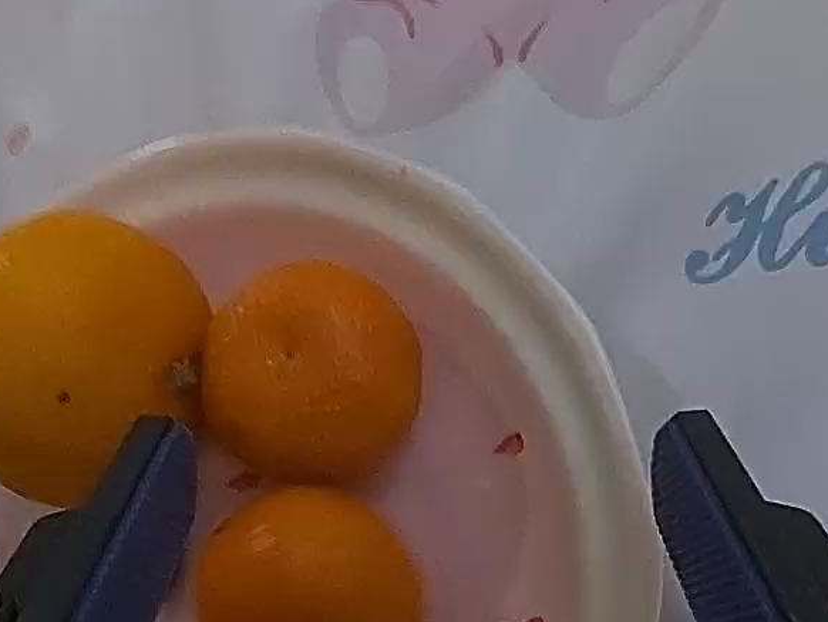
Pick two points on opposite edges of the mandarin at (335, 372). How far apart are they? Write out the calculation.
True span ≈ 4.3 cm
Edges: (203, 367), (422, 376)
Span in the image = √((422 − 203)² + (376 − 367)²) = 219 px
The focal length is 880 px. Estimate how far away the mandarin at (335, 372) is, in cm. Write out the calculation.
Distance = focal length × true span ÷ span in the image = 880 × 4.3 ÷ 219 = 17.3 cm
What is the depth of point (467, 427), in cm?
16.8
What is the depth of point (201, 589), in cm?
14.8
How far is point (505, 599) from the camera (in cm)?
15.4
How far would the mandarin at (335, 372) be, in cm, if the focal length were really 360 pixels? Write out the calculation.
Distance = focal length × true span ÷ span in the image = 360 × 4.3 ÷ 219 = 7.1 cm
